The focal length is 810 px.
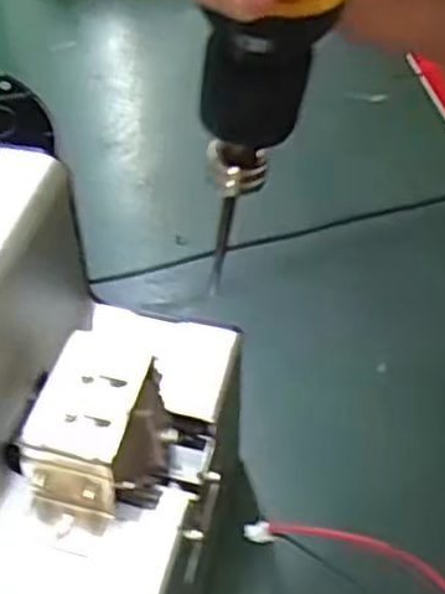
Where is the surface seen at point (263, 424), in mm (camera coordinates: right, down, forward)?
(17, 55, 354)

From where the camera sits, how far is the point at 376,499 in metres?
0.342

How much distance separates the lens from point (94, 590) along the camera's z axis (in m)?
0.224

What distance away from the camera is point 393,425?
0.352 meters

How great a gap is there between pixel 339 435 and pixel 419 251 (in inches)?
4.22

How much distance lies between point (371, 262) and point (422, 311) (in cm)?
3.6

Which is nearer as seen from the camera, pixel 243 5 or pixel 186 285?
pixel 243 5

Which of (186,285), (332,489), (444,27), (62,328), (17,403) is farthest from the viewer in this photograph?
(186,285)

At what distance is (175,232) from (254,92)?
234 millimetres

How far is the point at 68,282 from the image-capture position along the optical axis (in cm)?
28.1

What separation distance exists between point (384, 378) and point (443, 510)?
5.9 centimetres

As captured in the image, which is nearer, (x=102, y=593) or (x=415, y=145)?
(x=102, y=593)

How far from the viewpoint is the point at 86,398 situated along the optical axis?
9.00 inches

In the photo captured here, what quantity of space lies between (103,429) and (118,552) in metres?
0.037

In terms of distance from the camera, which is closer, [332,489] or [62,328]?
[62,328]

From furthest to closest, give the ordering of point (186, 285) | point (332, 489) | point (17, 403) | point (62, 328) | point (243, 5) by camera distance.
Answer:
point (186, 285)
point (332, 489)
point (62, 328)
point (17, 403)
point (243, 5)

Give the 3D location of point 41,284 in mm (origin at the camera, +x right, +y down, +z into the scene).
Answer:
(-63, -4, 276)

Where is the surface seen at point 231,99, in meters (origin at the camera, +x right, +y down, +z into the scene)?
(0.002, -0.049, 0.203)

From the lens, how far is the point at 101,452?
21.4 cm

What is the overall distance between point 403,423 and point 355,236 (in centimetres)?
10.1

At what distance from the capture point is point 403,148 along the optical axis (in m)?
0.415

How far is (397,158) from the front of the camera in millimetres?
419

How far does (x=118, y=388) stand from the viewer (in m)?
0.230
